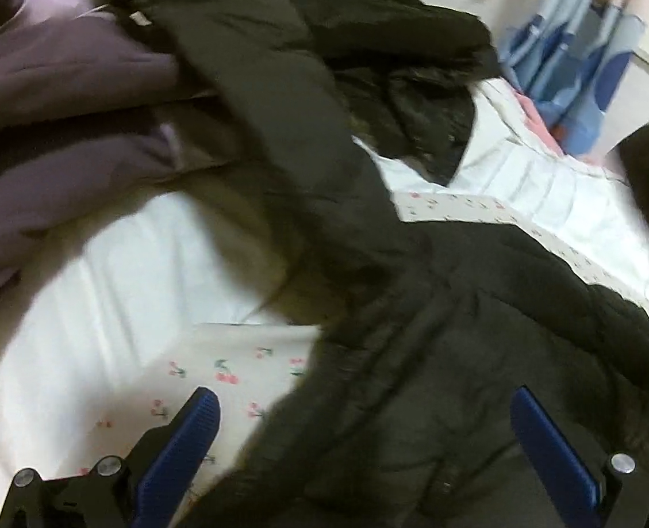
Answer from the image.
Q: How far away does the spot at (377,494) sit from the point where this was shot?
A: 15.7 cm
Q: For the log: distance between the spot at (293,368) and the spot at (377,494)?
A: 11.5 cm
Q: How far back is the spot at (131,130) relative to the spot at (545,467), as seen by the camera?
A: 11.9 cm
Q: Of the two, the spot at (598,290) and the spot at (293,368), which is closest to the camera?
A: The spot at (293,368)
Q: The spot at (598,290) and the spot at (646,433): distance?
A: 23.5 cm
